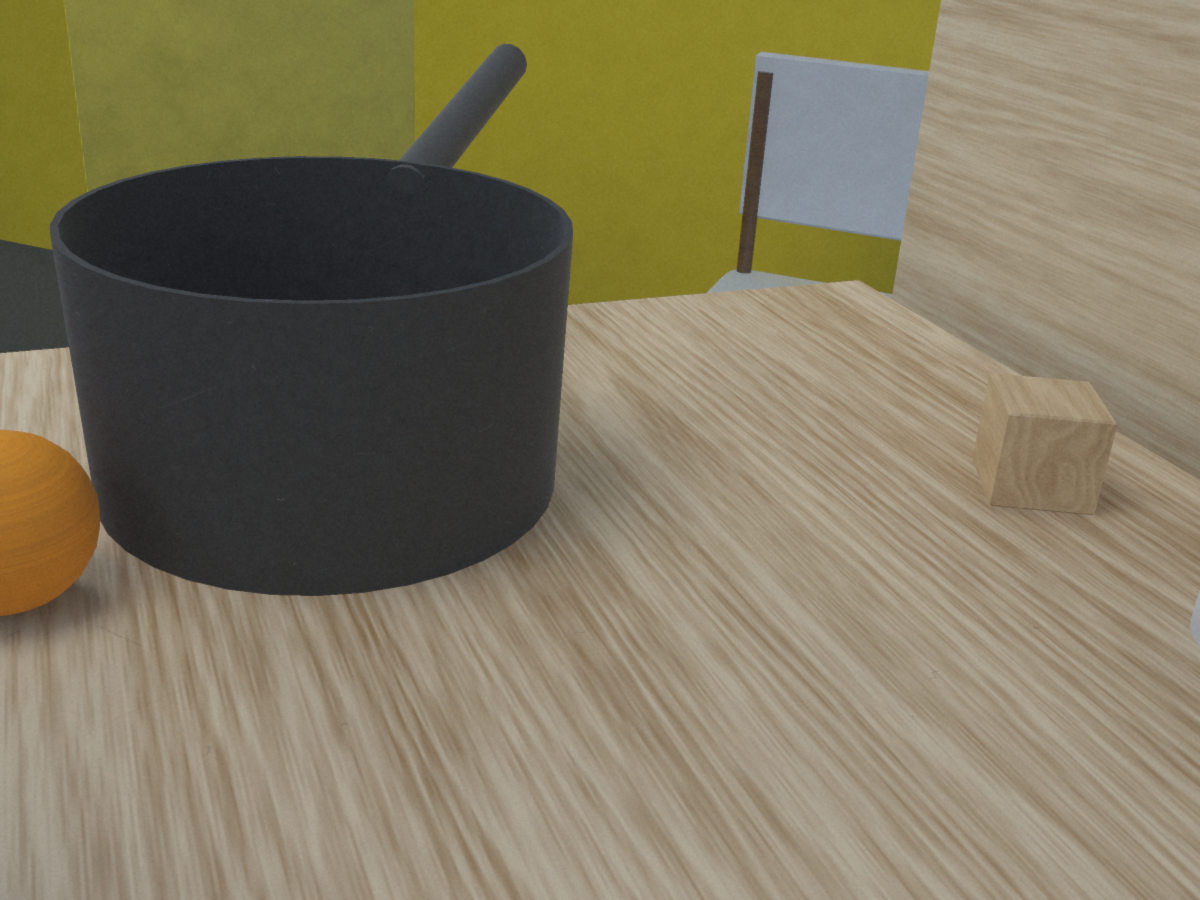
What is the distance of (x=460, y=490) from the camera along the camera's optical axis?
0.476m

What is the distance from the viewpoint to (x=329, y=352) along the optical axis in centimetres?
42.8

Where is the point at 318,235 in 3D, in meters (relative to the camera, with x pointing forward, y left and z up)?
(0.606, 0.133, 0.102)

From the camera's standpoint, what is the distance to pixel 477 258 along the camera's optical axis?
1.952 ft

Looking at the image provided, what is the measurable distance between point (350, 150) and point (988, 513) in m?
1.553

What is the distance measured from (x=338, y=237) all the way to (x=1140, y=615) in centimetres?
38.9

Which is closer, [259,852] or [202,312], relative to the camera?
[259,852]

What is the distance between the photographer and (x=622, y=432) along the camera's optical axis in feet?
2.010

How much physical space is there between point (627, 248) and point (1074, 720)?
264.3 centimetres

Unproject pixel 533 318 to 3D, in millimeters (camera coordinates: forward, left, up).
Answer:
(475, 25, 49)

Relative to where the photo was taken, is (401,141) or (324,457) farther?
(401,141)

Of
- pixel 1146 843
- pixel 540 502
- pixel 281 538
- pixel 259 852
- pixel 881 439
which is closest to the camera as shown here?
pixel 259 852

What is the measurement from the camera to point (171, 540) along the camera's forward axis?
47.1cm

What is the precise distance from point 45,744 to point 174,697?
0.133 feet

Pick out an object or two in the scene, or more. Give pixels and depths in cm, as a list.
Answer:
- block (1043, 444): 55.0 cm

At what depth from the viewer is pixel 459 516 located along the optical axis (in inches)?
18.96

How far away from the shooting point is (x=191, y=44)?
1.784 m

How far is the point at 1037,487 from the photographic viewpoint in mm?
559
